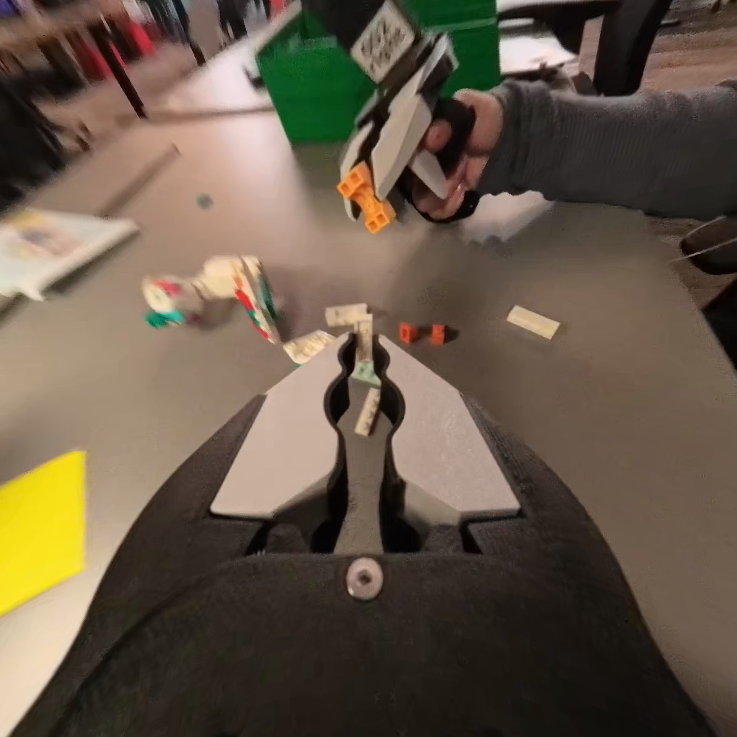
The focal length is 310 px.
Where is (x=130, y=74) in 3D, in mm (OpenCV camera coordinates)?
(-2968, -3666, 3853)

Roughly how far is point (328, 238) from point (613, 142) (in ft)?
0.812

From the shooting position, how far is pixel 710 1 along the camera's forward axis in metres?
2.881

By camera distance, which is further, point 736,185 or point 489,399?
point 736,185

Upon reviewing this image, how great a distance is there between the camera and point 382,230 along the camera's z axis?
0.309 meters

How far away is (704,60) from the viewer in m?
2.182

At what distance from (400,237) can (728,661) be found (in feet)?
1.055

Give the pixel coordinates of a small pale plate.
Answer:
[364,333]

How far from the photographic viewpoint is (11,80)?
2.126 meters

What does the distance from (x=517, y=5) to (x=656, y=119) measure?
0.674 m

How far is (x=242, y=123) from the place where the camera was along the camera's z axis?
52.4cm

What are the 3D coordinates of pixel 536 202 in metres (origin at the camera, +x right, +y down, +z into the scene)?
(0.165, -0.163, 0.304)

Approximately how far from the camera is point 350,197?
0.571 feet

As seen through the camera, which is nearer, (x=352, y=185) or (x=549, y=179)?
(x=352, y=185)

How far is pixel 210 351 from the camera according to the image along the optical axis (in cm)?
24.4

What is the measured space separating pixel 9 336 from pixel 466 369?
398mm

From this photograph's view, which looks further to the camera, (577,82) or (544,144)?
(577,82)

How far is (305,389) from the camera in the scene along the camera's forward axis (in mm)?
98
